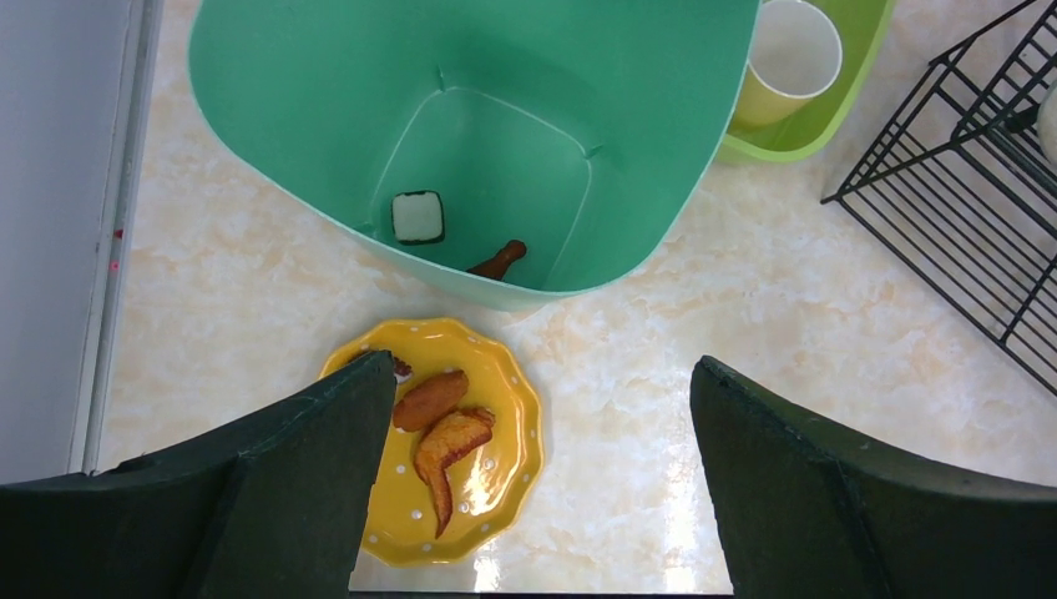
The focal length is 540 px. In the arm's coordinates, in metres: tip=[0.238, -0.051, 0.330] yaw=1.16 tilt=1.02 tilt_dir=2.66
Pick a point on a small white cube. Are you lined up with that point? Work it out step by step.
Small white cube: pixel (416, 206)
Where the gripper would land if lowered straight down: (493, 375)
Error right in the image ≈ -0.066 m
Error up in the image ≈ 0.139 m
Image right, in the arm's axes = (cos(yaw), sin(yaw)) = (cos(1.16), sin(1.16)) = (0.399, 0.917)
Image up, in the arm's axes = (-sin(yaw), cos(yaw)) = (-0.917, 0.399)
Move = error right × image right + error up × image up = -0.066 × (0.399, 0.917) + 0.139 × (-0.917, 0.399) = (-0.154, -0.005) m
New position = tip + move = (0.238, -0.051) + (-0.154, -0.005) = (0.084, -0.056) m
Length of the move = √((-0.154)² + (-0.005)²) = 0.154 m
Lined up (within 0.02 m)? 0.154 ≥ 0.02, so no
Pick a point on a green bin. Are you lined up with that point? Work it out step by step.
Green bin: pixel (541, 109)
Where the gripper would land if lowered straight down: (493, 375)
Error right in the image ≈ 0.038 m
Error up in the image ≈ 0.234 m
Image right, in the arm's axes = (cos(yaw), sin(yaw)) = (cos(1.16), sin(1.16)) = (0.399, 0.917)
Image up, in the arm's axes = (-sin(yaw), cos(yaw)) = (-0.917, 0.399)
Move = error right × image right + error up × image up = 0.038 × (0.399, 0.917) + 0.234 × (-0.917, 0.399) = (-0.199, 0.128) m
New position = tip + move = (0.238, -0.051) + (-0.199, 0.128) = (0.039, 0.077) m
Length of the move = √((-0.199)² + 0.128²) = 0.237 m
Lined up (within 0.02 m)? 0.237 ≥ 0.02, so no
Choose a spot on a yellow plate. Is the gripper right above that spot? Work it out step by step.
Yellow plate: pixel (494, 474)
Where the gripper would land if lowered straight down: (493, 375)
Error right in the image ≈ 0.002 m
Error up in the image ≈ -0.081 m
Image right, in the arm's axes = (cos(yaw), sin(yaw)) = (cos(1.16), sin(1.16)) = (0.399, 0.917)
Image up, in the arm's axes = (-sin(yaw), cos(yaw)) = (-0.917, 0.399)
Move = error right × image right + error up × image up = 0.002 × (0.399, 0.917) + (-0.081) × (-0.917, 0.399) = (0.075, -0.030) m
New position = tip + move = (0.238, -0.051) + (0.075, -0.030) = (0.313, -0.081) m
Length of the move = √(0.075² + (-0.030)²) = 0.081 m
Lined up (within 0.02 m)? 0.081 ≥ 0.02, so no
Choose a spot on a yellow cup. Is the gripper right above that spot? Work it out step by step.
Yellow cup: pixel (794, 53)
Where the gripper would land if lowered straight down: (493, 375)
Error right in the image ≈ 0.225 m
Error up in the image ≈ 0.249 m
Image right, in the arm's axes = (cos(yaw), sin(yaw)) = (cos(1.16), sin(1.16)) = (0.399, 0.917)
Image up, in the arm's axes = (-sin(yaw), cos(yaw)) = (-0.917, 0.399)
Move = error right × image right + error up × image up = 0.225 × (0.399, 0.917) + 0.249 × (-0.917, 0.399) = (-0.139, 0.306) m
New position = tip + move = (0.238, -0.051) + (-0.139, 0.306) = (0.099, 0.255) m
Length of the move = √((-0.139)² + 0.306²) = 0.336 m
Lined up (within 0.02 m)? 0.336 ≥ 0.02, so no
